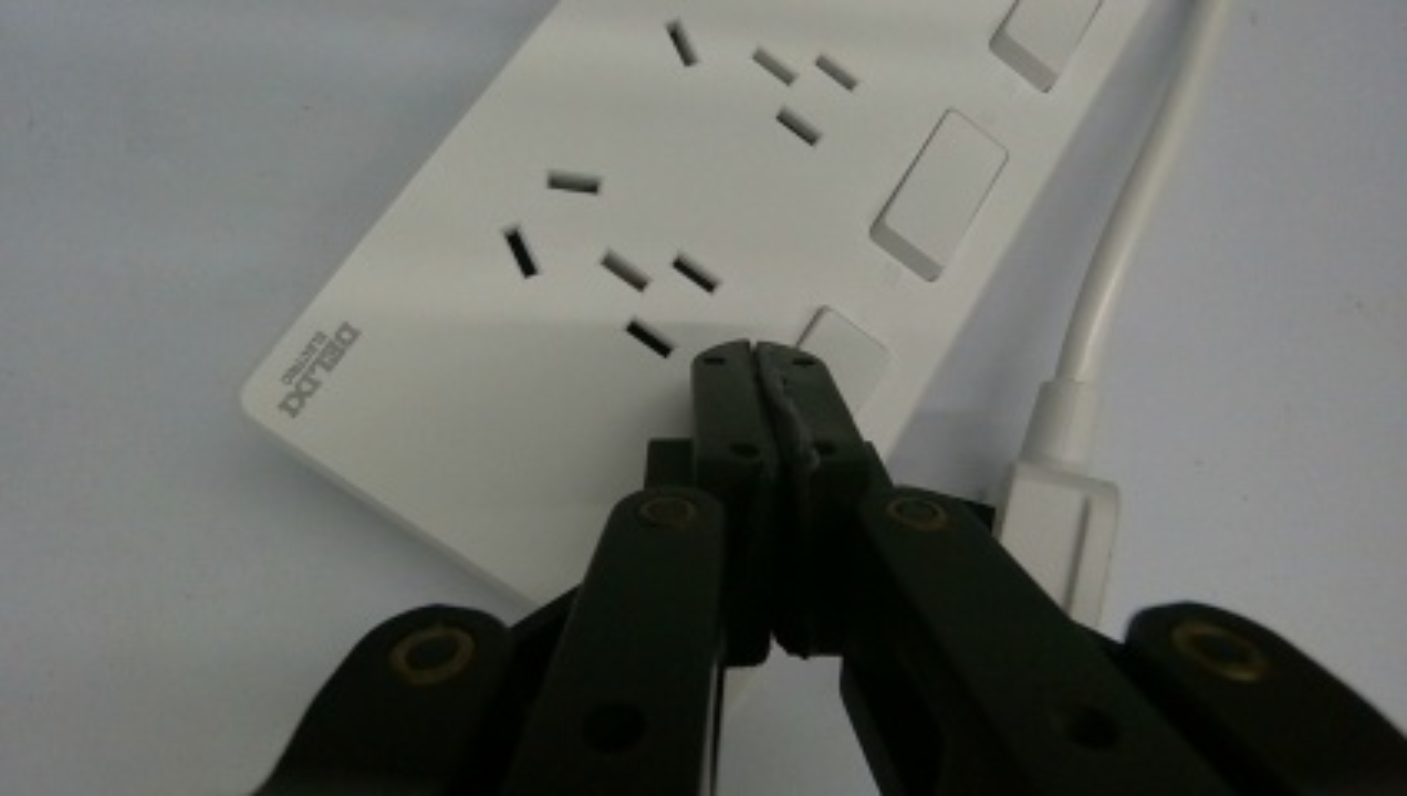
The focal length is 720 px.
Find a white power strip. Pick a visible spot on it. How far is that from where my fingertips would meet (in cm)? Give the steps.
Where the fingertips would meet: at (768, 411), depth ~ 11.2 cm
White power strip: at (731, 170), depth ~ 11.5 cm
Forward = object depth - fingertip depth = 11.5 - 11.2 = 0.3 cm
Right of the fingertips ~ -0.5 cm
Down from the fingertips ~ -3.8 cm
Total distance = sqrt(forward**2 + right**2 + down**2) = sqrt(0.3**2 + (-0.5)**2 + (-3.8)**2) = 3.8 cm
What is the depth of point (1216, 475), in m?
0.153
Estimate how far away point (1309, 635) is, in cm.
15.4
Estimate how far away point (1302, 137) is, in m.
0.168
